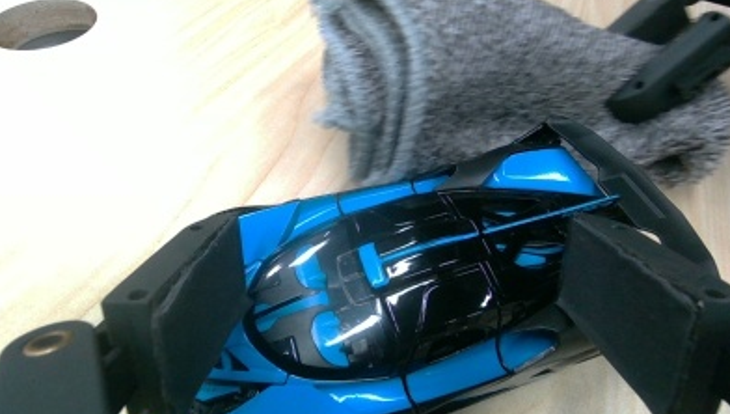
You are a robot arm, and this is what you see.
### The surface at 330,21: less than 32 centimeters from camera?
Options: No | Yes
Yes

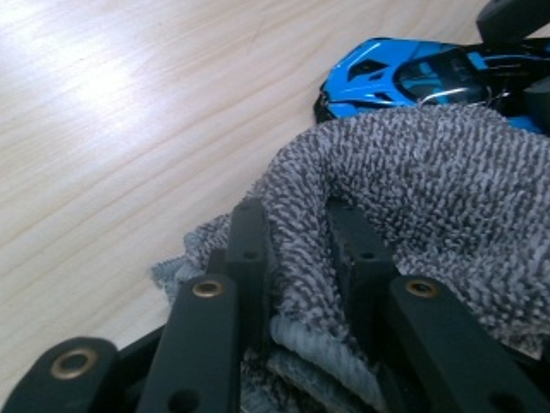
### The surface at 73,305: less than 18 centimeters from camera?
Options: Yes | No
Yes

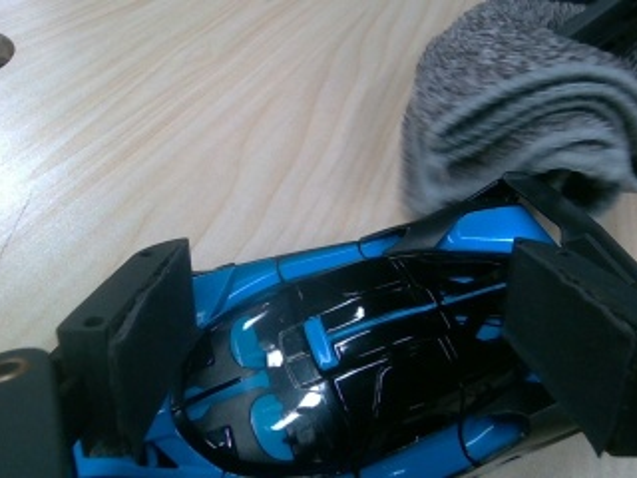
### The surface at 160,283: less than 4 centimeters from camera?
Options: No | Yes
No

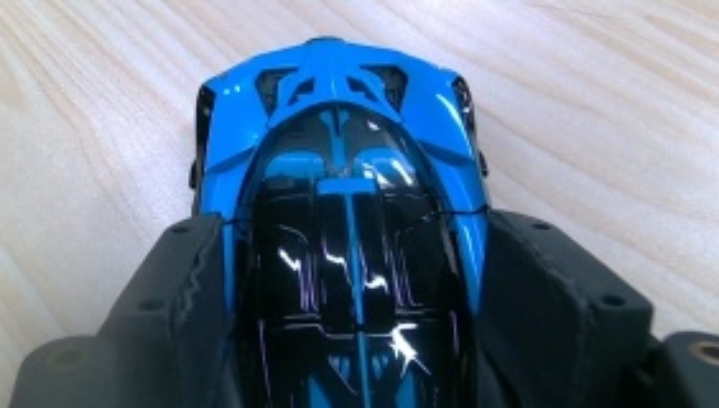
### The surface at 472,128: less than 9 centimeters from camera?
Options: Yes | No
No

